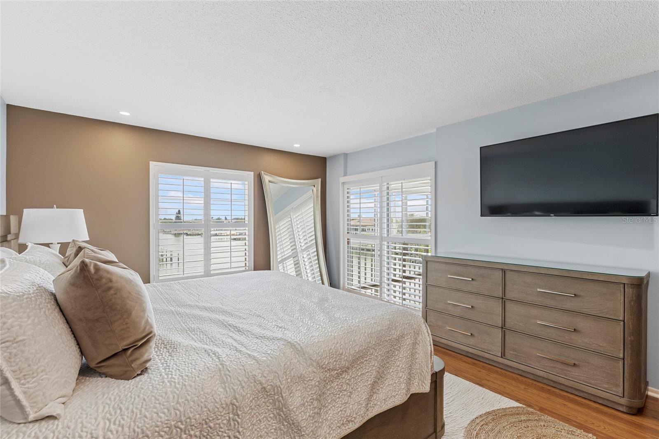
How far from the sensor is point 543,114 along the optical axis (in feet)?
9.27

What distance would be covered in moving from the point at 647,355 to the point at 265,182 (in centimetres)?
420

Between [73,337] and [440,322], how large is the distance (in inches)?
117

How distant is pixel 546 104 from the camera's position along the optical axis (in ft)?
9.20

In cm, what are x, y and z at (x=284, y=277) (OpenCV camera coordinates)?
(-39, 51, 274)

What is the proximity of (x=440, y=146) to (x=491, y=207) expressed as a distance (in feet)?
3.19

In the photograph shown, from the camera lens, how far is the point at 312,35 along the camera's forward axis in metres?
1.82

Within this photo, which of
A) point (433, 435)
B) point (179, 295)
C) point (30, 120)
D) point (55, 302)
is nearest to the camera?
point (55, 302)

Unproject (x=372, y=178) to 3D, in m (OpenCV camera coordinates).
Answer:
(0.62, -0.59, 4.57)

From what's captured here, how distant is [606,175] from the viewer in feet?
7.82

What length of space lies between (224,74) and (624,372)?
3.43 metres

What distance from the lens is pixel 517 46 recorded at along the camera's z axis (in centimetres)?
193

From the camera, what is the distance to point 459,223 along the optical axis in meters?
3.46

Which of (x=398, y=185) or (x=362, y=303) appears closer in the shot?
(x=362, y=303)

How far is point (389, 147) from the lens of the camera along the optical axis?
4.41 m

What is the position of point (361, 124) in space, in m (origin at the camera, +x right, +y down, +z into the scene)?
(0.36, -1.06, 3.49)

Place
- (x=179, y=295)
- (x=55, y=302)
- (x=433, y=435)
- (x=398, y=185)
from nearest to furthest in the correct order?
(x=55, y=302), (x=433, y=435), (x=179, y=295), (x=398, y=185)

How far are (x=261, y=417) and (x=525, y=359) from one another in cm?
238

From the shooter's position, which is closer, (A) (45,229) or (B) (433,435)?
(B) (433,435)

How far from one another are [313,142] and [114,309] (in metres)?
3.58

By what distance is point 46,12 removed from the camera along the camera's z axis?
1604 millimetres

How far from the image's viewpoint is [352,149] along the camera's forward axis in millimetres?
4785

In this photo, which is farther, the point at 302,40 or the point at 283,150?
the point at 283,150
